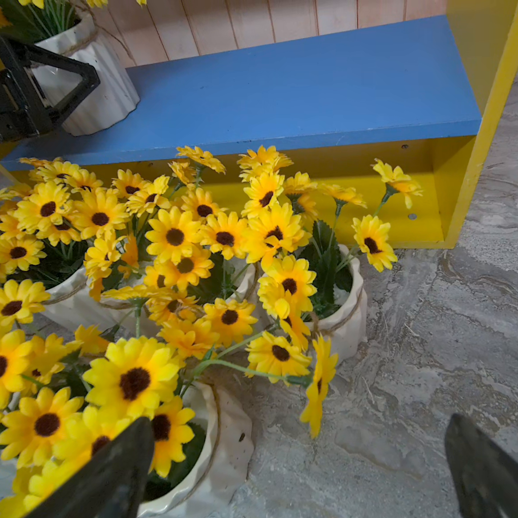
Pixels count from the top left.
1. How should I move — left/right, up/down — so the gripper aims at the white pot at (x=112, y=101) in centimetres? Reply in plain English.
Go 21.5 centimetres to the left and 9.0 centimetres up.
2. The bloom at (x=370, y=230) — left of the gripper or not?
No
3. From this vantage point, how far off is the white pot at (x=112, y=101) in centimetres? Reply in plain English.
33.5 centimetres or so.
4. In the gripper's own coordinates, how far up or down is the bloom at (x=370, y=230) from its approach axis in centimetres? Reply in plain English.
Approximately 1.4 centimetres up.
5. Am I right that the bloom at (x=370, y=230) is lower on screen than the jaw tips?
No.
